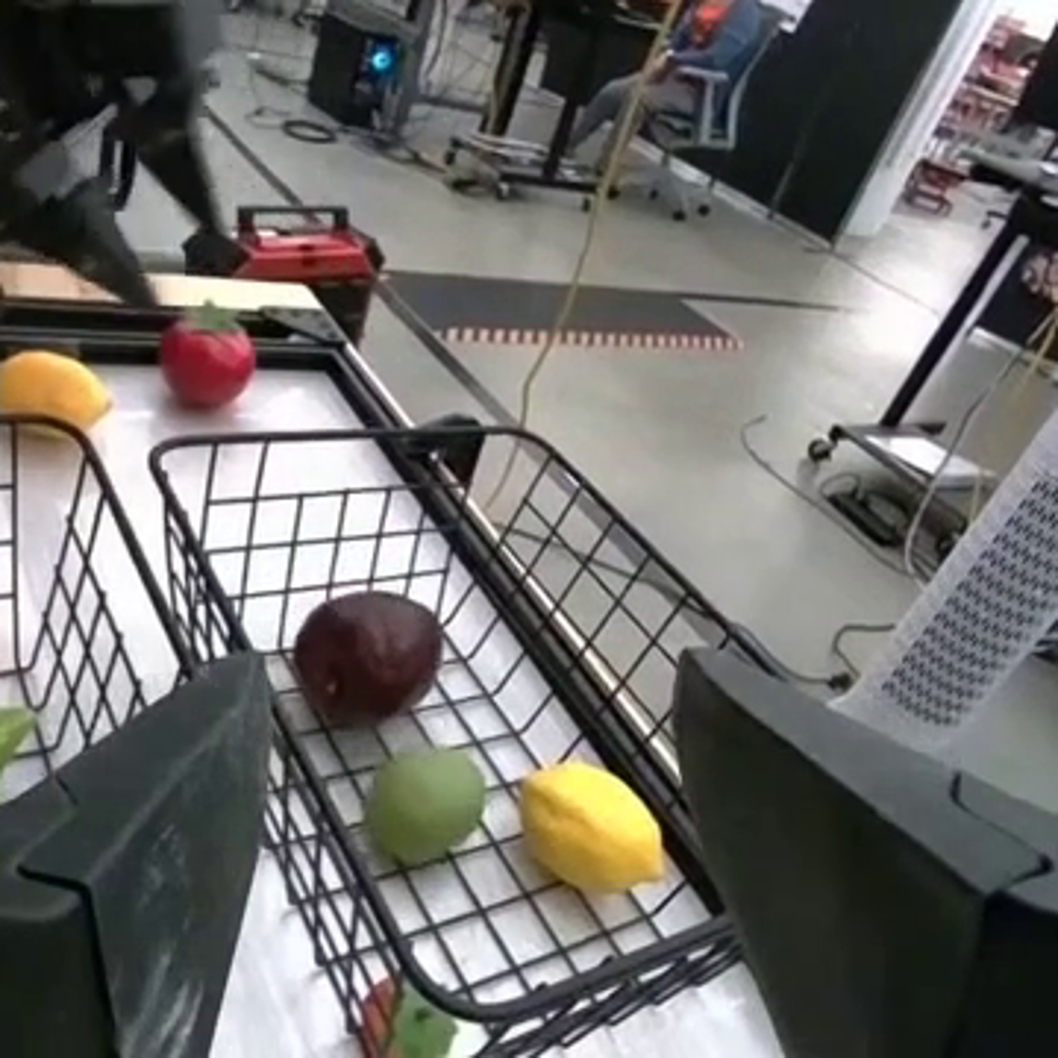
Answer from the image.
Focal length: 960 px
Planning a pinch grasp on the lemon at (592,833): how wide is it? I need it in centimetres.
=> Probably around 5.5 cm.
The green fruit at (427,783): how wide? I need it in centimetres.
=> About 5.2 cm.
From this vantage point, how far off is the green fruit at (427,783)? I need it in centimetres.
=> It's 42.5 cm away.
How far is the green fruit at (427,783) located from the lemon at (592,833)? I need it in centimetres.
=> Close to 7.7 cm.
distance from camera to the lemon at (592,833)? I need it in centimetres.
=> 42.7 cm, roughly.
